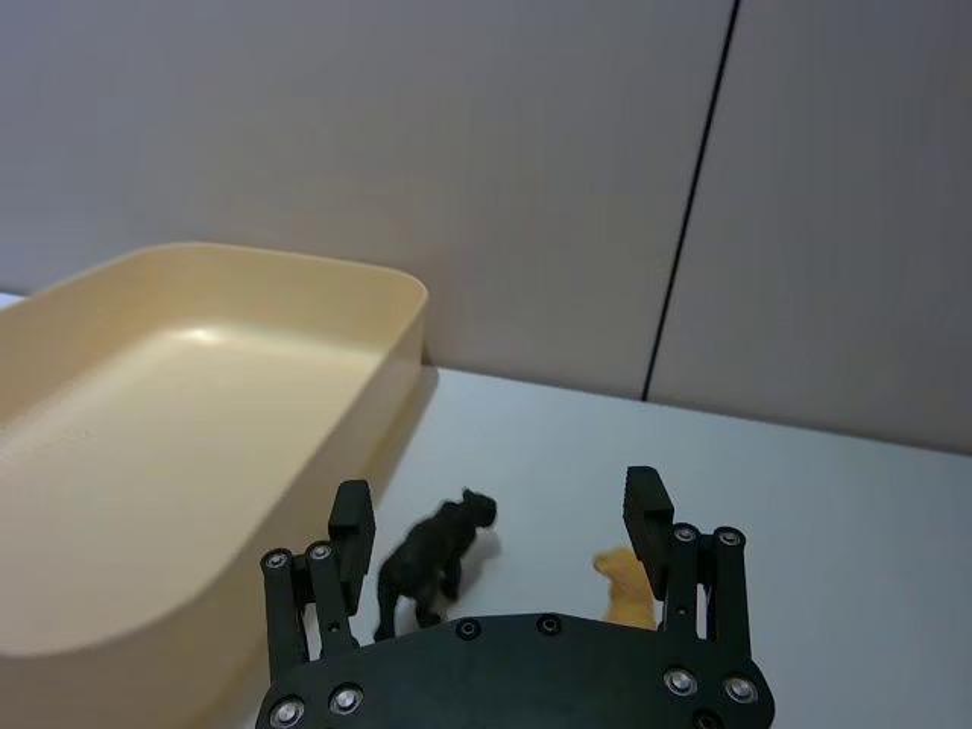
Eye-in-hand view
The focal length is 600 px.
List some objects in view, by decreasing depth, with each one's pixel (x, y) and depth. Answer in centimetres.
1. beige plastic bin: [172, 416]; 42.5 cm
2. black panther figurine: [427, 562]; 27.1 cm

